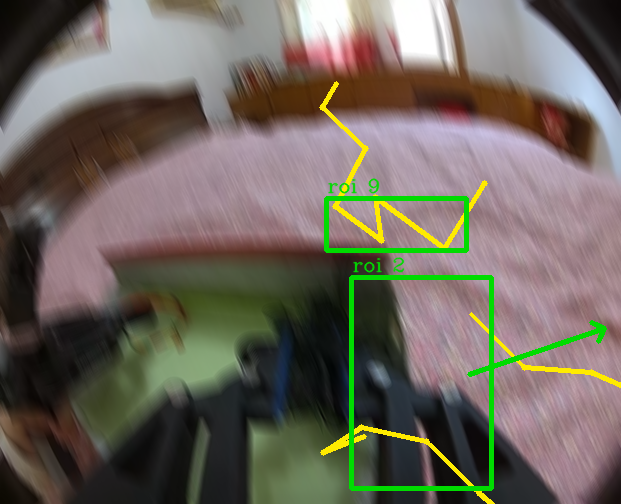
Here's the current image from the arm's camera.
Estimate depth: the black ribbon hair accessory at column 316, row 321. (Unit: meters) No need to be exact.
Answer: 0.12
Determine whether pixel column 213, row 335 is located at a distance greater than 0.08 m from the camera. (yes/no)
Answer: yes
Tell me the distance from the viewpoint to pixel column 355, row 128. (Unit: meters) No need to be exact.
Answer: 0.73
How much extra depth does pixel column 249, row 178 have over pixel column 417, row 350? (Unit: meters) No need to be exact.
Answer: 0.26
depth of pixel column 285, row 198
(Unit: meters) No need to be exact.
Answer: 0.32
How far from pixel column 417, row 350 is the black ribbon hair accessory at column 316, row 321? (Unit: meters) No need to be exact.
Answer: 0.08
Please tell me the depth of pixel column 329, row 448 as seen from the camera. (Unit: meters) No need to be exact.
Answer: 0.12
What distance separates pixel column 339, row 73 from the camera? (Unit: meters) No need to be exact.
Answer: 1.45
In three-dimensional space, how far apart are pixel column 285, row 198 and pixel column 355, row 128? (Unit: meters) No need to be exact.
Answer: 0.60
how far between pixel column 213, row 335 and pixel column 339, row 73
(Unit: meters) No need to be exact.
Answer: 2.10
